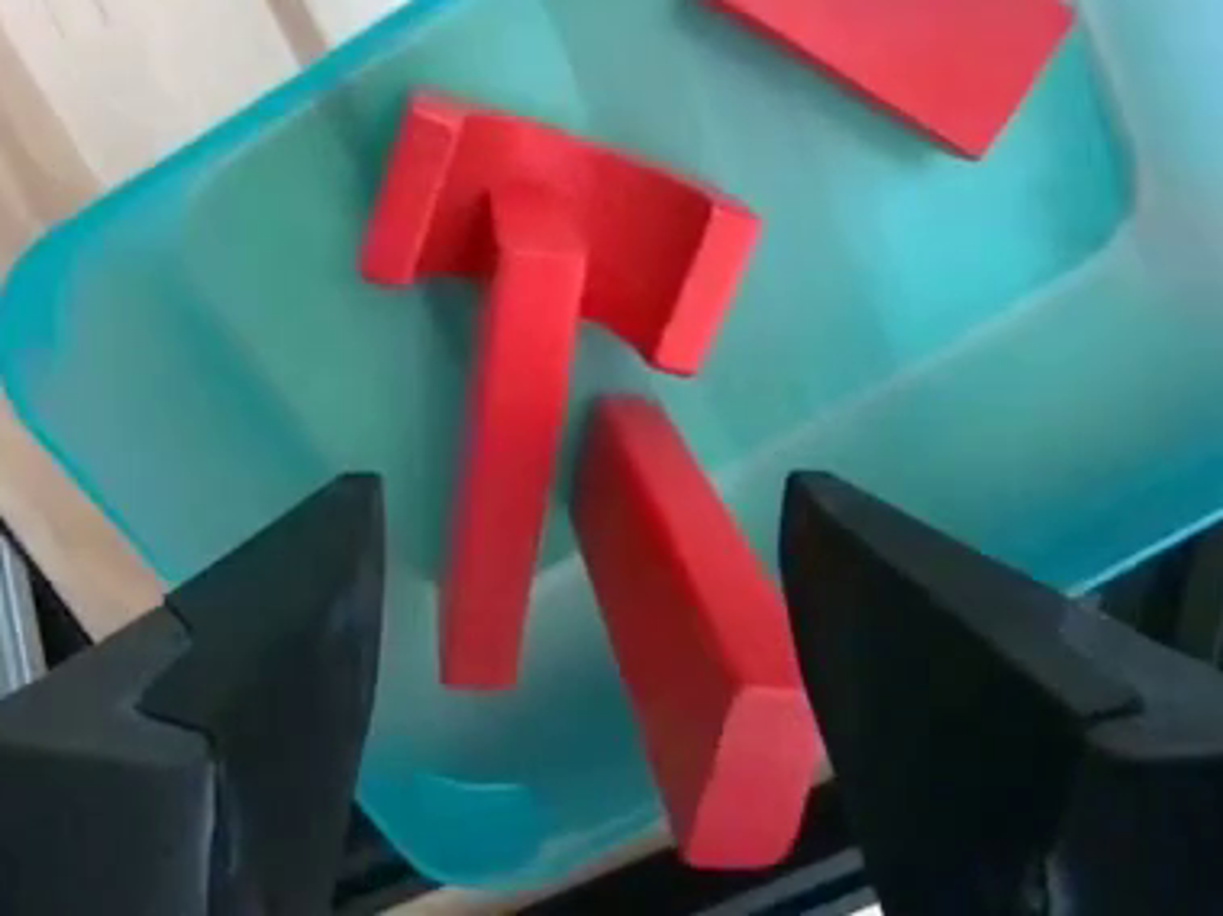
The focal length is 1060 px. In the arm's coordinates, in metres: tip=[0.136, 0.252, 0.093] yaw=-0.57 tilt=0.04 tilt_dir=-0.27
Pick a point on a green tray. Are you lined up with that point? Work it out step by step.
Green tray: pixel (146, 308)
Spot straight below the gripper: (534, 333)
Offset right in the picture ≈ -0.069 m
Offset up in the picture ≈ -0.007 m (as if seen from straight overhead; perspective puts the point's pixel above the landing spot)
Picture right, in the arm's axes = (cos(yaw), sin(yaw)) = (cos(-0.57), sin(-0.57)) = (0.842, -0.540)
Picture up, in the arm's axes = (-sin(yaw), cos(yaw)) = (0.540, 0.842)
Move = offset right * picture right + offset up * picture up = -0.069 * (0.842, -0.540) + (-0.007) * (0.540, 0.842) = (-0.062, 0.031) m
New position = tip + move = (0.136, 0.252) + (-0.062, 0.031) = (0.074, 0.283) m
Distance to move = sqrt((-0.062)^2 + 0.031^2) = 0.069 m
Lined up (within 0.02 m)? 0.069 >= 0.02, so no
